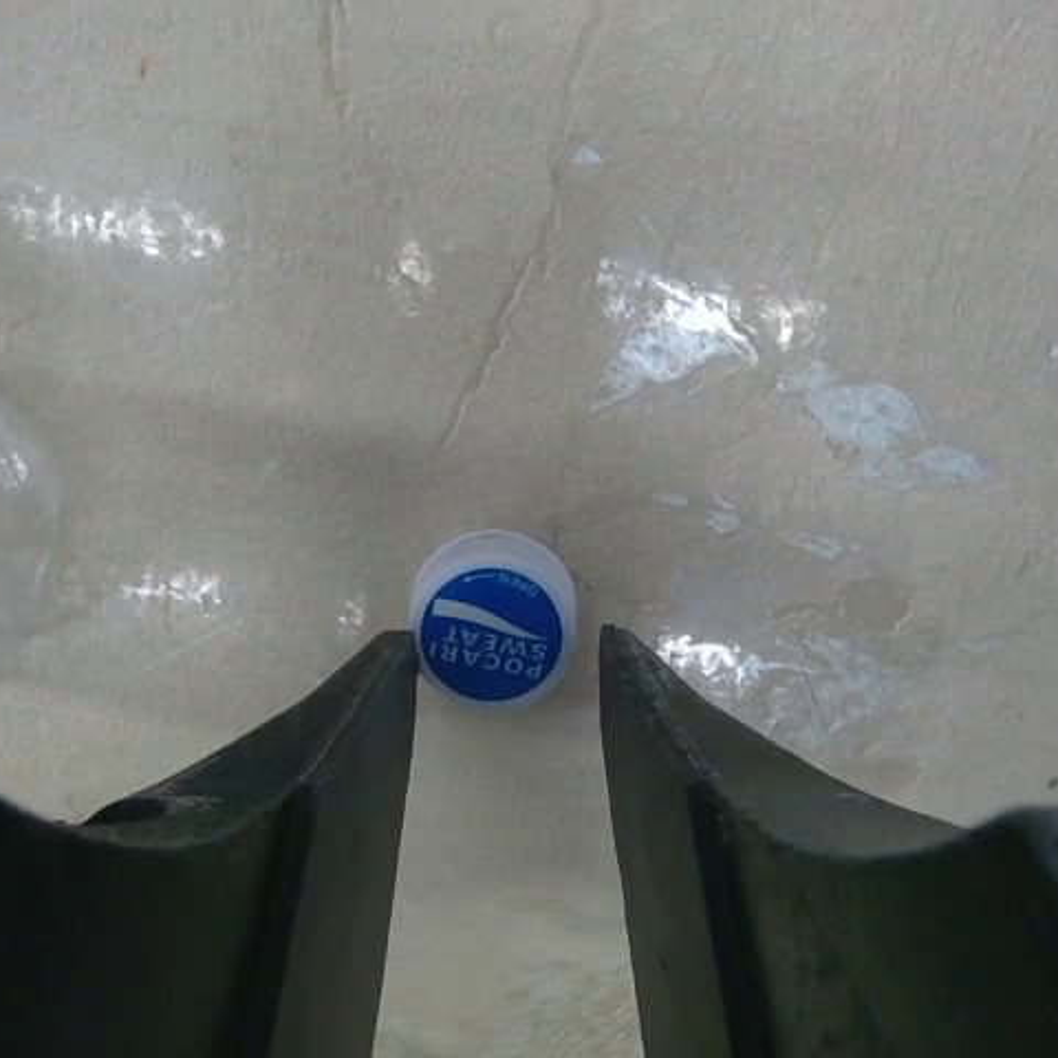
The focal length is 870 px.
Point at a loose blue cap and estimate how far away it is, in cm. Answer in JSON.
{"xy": [494, 638], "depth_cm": 14.5}
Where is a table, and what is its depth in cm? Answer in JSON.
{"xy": [847, 265], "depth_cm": 14.8}
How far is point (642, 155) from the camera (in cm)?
14.3
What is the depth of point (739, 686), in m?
0.168
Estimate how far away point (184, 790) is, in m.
0.080
